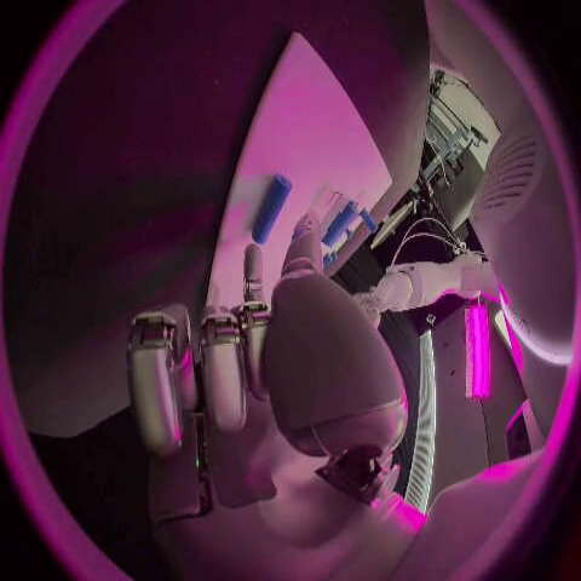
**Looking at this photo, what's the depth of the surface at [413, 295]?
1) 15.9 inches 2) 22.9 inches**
1)

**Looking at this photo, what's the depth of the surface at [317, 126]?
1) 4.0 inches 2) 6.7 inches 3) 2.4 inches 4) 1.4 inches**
1)

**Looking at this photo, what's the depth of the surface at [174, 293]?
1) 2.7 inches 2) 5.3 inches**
2)

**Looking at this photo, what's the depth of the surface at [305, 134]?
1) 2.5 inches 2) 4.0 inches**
2)

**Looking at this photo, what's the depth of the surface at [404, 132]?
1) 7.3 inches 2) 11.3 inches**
1)

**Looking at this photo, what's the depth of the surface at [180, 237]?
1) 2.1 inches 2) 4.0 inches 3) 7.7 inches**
2)

